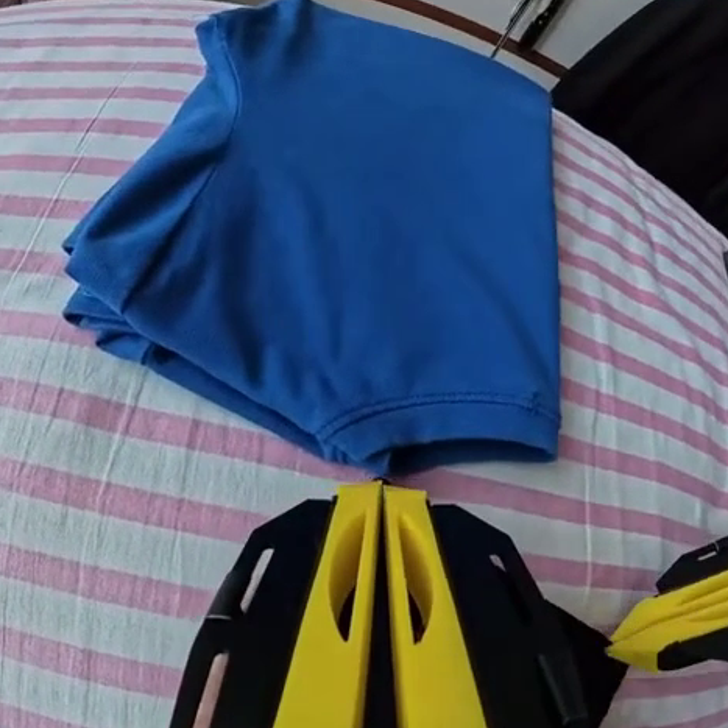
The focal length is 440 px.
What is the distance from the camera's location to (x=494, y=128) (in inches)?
13.70

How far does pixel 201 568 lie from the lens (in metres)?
0.183

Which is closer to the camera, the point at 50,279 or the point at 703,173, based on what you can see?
the point at 50,279

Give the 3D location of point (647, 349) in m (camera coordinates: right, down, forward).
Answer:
(0.238, -0.025, 0.335)

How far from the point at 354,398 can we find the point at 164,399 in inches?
3.85

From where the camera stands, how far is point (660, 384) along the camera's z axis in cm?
32.4

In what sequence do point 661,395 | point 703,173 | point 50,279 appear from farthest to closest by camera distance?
point 703,173, point 661,395, point 50,279

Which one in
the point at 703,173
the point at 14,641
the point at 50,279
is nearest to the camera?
the point at 14,641

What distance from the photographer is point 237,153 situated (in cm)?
24.9

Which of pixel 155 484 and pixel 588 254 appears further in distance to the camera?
pixel 588 254

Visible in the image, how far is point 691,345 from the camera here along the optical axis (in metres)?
0.363

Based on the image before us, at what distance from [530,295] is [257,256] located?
17.1cm

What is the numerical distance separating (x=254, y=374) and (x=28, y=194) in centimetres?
21.9

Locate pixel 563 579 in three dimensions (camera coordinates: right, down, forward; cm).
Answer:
(12.4, 12.4, 22.9)

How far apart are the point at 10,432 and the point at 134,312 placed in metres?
0.093

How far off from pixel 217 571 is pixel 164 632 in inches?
1.56

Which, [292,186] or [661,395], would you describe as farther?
[661,395]

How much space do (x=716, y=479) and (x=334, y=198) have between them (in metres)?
0.380

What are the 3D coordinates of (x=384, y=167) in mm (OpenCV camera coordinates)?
(13, -131, 286)

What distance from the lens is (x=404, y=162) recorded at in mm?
293

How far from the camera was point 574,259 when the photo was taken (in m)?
0.346

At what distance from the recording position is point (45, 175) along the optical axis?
25.6 centimetres

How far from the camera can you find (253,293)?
8.90 inches
